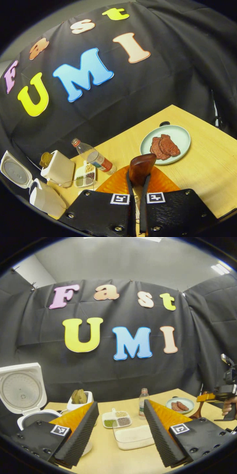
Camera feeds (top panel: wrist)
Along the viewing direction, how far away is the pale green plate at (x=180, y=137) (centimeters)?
Approx. 33.6 cm

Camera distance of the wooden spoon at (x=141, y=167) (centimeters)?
Approx. 9.1 cm

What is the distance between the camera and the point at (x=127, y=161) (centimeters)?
Approx. 41.5 cm

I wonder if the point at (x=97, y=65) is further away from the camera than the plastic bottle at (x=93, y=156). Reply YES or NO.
YES

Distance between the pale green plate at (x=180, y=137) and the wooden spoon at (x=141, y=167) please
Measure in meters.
Approx. 0.319 m

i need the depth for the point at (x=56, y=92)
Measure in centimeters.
Approx. 64.6 cm

